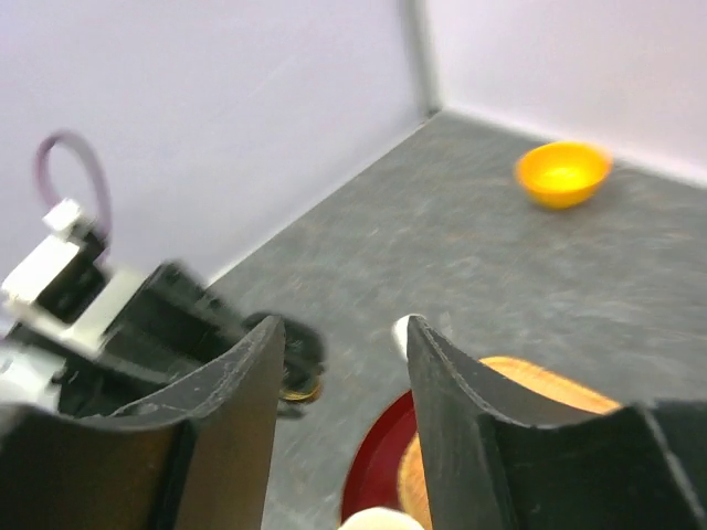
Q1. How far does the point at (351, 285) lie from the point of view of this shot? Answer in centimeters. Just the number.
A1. 64.4

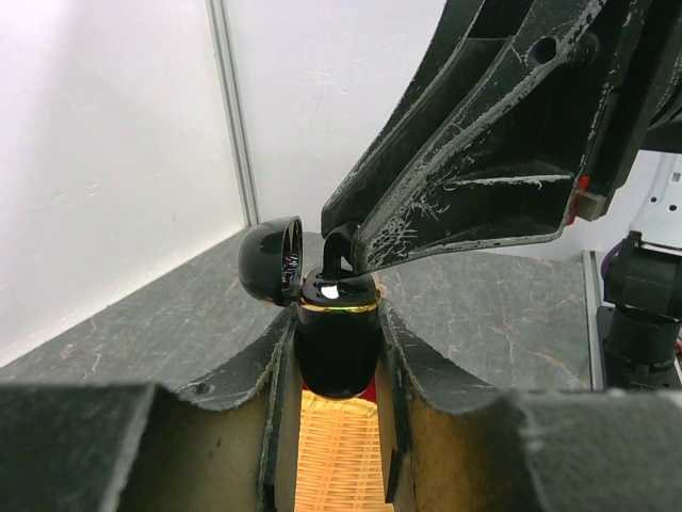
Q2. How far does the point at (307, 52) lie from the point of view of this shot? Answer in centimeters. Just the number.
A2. 81.6

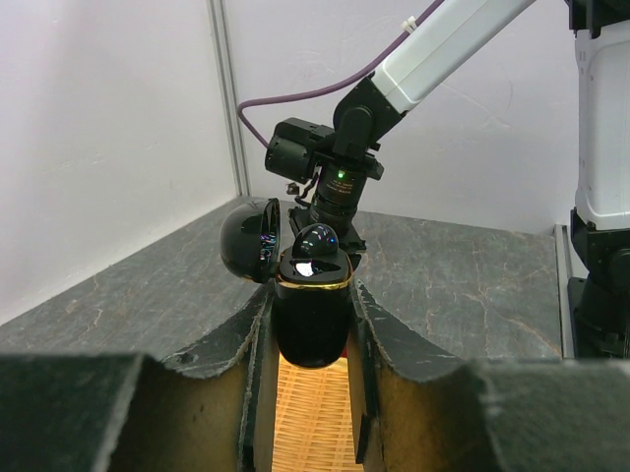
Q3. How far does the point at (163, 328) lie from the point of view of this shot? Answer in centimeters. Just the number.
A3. 52.1

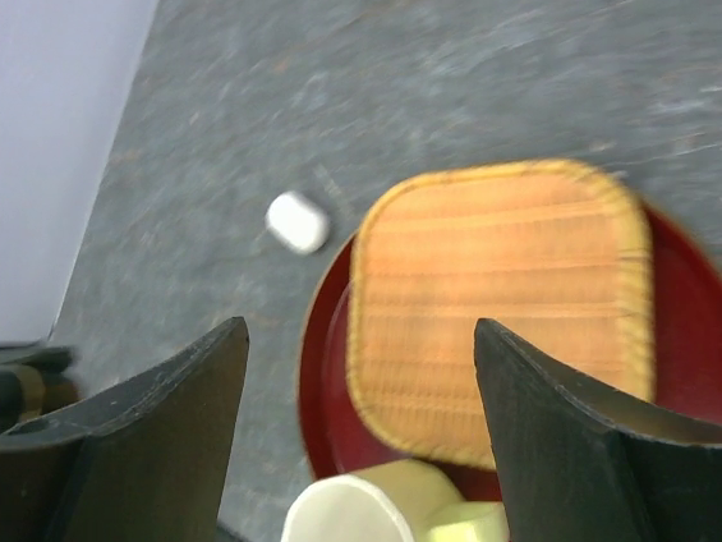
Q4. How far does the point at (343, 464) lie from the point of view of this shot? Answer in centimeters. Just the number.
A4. 38.9

